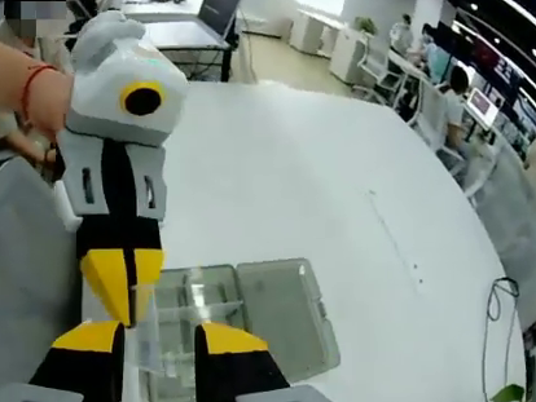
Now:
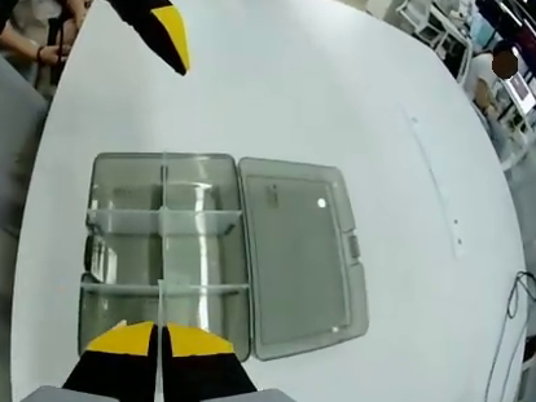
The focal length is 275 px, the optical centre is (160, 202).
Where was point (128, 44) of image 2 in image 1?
hidden
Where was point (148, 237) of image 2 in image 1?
[179, 323]
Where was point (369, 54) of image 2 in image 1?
[332, 140]
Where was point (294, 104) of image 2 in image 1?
[271, 208]
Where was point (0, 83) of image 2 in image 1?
[49, 209]
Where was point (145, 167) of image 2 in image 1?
[173, 277]
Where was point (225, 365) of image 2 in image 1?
on the gripper
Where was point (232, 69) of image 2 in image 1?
[222, 185]
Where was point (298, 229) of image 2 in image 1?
[280, 305]
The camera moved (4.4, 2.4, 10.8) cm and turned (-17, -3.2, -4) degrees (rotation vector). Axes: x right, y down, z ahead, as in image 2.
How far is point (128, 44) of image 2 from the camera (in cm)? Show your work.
In image 1: hidden, so can't triangulate
Depth by eye ~ 35.7 cm
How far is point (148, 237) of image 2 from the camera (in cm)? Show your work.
In image 1: (179, 323)
Lens distortion: too large to triangulate
Depth by eye ~ 23.6 cm
